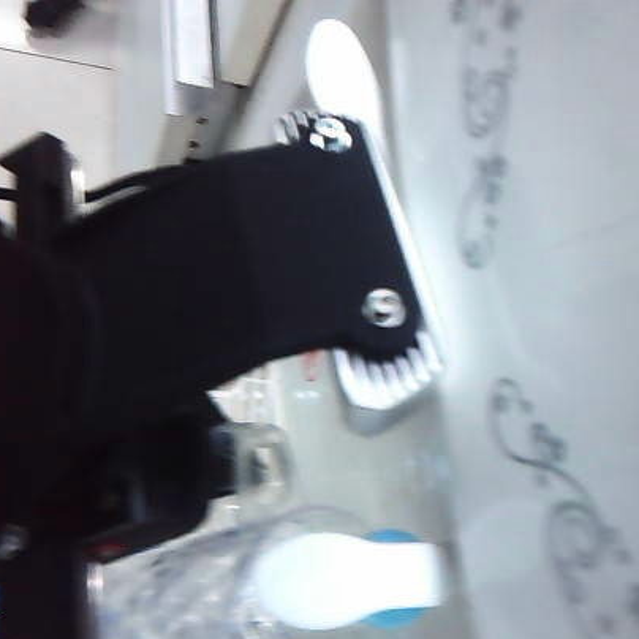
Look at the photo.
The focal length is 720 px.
Is the white vertical switch more than 3cm in width? no
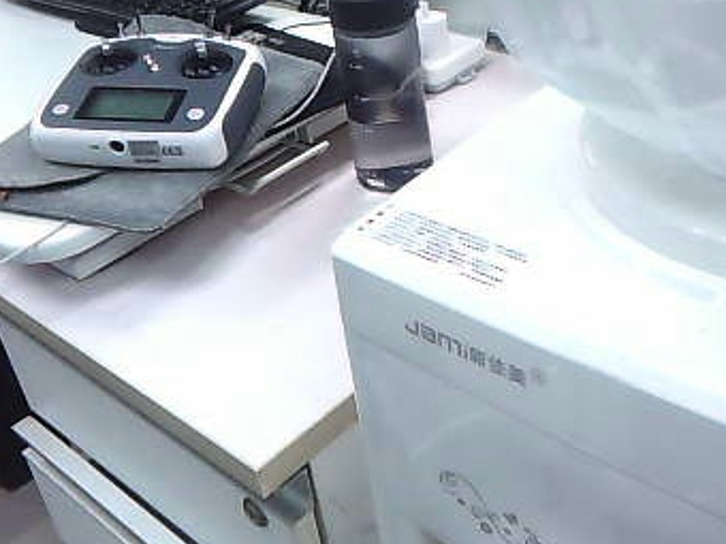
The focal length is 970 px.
Is the remote controller more than 11cm in width? yes
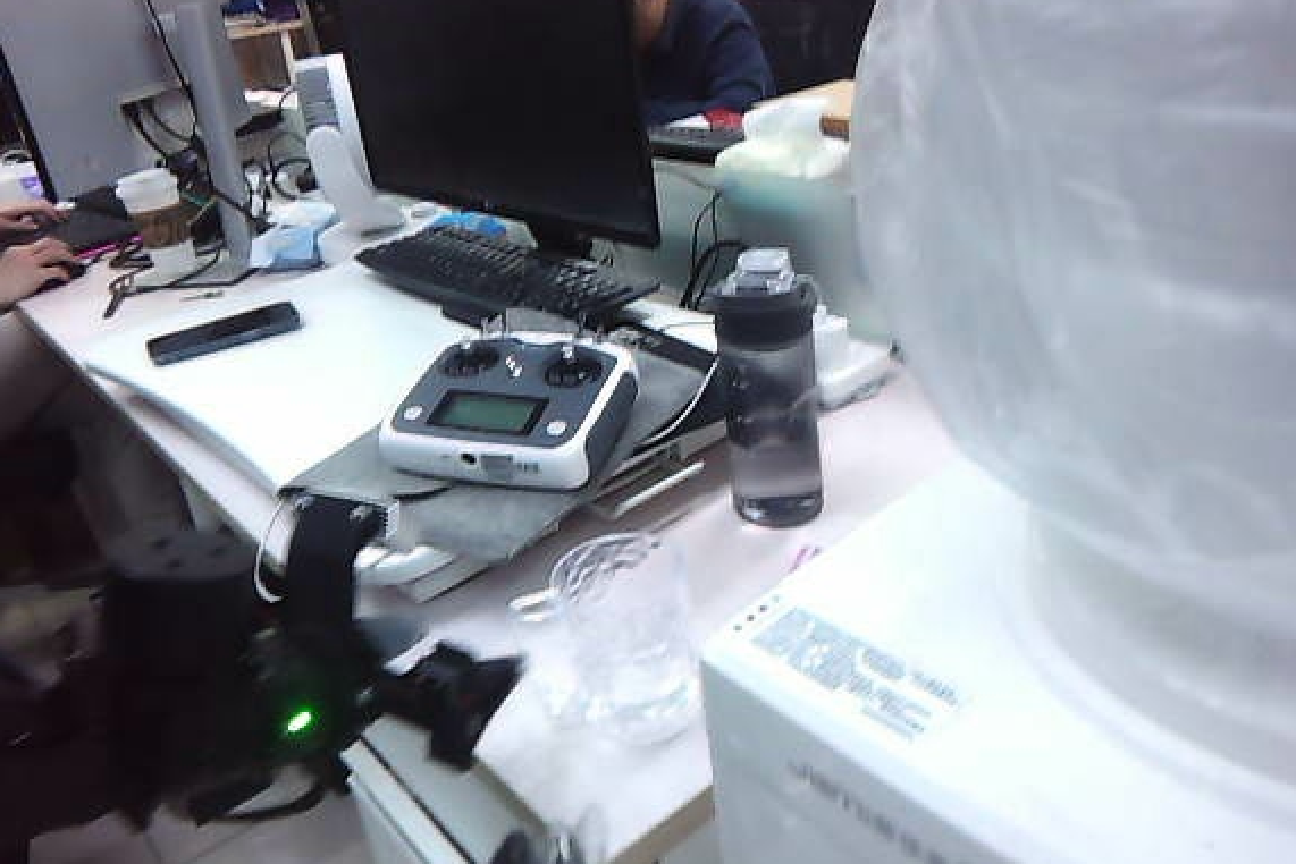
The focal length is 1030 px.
Is the white remote controller more than 30cm in width? no
